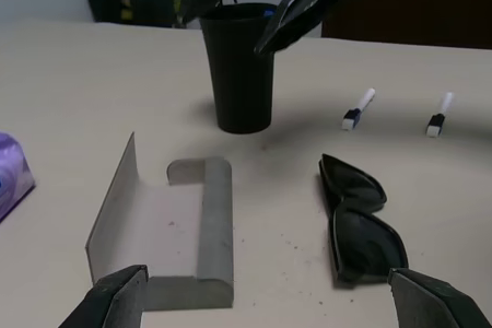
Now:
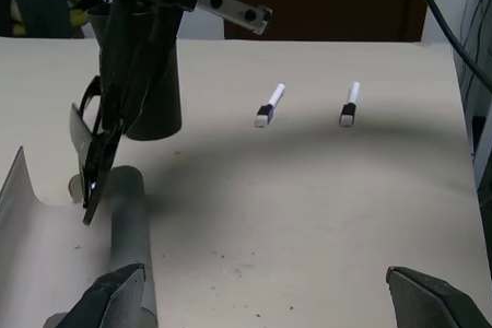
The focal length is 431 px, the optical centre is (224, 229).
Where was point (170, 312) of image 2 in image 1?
[245, 288]
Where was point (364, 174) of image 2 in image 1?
[442, 185]
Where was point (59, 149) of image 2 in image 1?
[160, 134]
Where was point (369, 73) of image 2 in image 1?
[467, 82]
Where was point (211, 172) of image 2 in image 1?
[294, 168]
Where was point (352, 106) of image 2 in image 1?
[441, 117]
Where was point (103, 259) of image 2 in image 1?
[193, 237]
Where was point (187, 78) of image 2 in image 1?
[281, 74]
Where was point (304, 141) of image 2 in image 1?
[387, 147]
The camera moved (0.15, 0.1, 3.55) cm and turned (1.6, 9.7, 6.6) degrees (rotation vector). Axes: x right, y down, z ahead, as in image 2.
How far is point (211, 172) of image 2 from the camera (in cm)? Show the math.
Same point in image 1: (294, 168)
Lens distortion: small
Corrected for the turn = (294, 168) rotated by (-1.6, -9.7, -6.6) degrees = (214, 178)
Disparity in y = 178 - 172 = 6 px, too small to triangulate
Estimated depth ≈ 35.9 cm
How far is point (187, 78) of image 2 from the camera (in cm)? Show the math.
Same point in image 1: (281, 74)
Lens distortion: small
Corrected for the turn = (281, 74) rotated by (-1.6, -9.7, -6.6) degrees = (190, 87)
Disparity in y = 87 - 78 = 9 px, too small to triangulate
Estimated depth ≈ 57.1 cm
